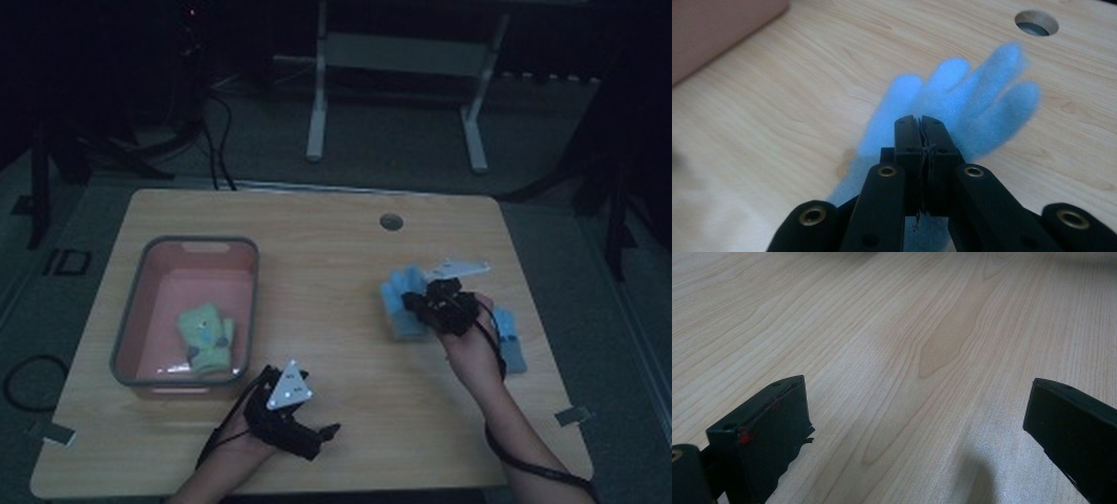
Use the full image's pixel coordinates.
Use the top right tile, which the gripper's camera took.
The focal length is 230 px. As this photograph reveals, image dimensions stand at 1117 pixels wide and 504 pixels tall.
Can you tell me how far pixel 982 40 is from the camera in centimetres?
25.8

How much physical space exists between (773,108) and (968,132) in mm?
179

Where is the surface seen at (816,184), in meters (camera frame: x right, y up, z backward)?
(-0.061, -0.046, -0.179)

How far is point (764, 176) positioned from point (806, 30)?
180 millimetres

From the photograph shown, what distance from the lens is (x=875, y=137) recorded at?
0.637ft

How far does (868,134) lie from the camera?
199 mm

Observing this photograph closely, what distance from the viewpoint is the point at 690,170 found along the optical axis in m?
0.19

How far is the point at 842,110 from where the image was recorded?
21.3 cm

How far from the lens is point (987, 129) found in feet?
0.59

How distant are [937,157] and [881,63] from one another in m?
0.18

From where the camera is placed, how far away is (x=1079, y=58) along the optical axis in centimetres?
24.1

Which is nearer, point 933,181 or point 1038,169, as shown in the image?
point 933,181

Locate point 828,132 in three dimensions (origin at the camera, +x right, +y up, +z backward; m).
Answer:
(-0.058, -0.006, -0.202)

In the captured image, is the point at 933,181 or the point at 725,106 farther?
the point at 725,106

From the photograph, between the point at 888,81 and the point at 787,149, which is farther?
the point at 888,81

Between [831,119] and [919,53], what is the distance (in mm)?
118

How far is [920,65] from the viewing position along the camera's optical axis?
24.0 centimetres
